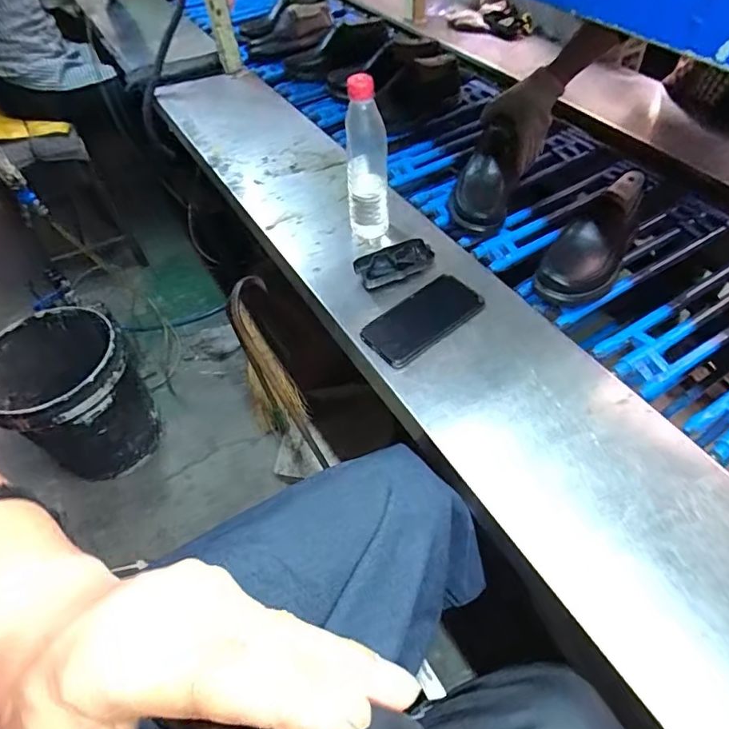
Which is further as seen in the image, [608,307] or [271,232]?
[608,307]

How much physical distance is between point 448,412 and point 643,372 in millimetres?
278

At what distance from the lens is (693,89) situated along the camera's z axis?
0.99 meters

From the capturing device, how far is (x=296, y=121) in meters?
1.03

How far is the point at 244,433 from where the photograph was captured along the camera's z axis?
1.42 meters

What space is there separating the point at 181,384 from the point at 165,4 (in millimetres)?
1270

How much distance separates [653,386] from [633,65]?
1.00 m

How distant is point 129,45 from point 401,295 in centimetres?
132.7

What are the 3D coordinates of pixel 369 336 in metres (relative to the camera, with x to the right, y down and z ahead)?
(0.007, -0.037, 0.636)

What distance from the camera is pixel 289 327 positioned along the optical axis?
4.262ft

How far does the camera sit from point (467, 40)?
131.5cm

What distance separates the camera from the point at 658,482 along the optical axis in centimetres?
50.5

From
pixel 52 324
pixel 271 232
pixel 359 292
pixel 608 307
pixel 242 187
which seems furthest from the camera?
pixel 52 324

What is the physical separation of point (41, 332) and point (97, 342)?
5.08 inches

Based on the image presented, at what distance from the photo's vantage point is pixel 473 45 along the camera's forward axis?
4.293 feet

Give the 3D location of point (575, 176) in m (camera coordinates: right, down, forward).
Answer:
(0.406, -0.361, 0.929)

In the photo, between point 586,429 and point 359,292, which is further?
point 359,292

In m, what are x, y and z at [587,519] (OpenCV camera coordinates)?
(0.223, 0.155, 0.486)

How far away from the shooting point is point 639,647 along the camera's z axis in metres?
0.42

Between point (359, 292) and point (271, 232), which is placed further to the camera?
point (271, 232)

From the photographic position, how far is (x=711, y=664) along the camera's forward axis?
16.04 inches

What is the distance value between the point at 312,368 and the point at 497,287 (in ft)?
2.44

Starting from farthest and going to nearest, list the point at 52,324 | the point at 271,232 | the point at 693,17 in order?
the point at 52,324
the point at 271,232
the point at 693,17
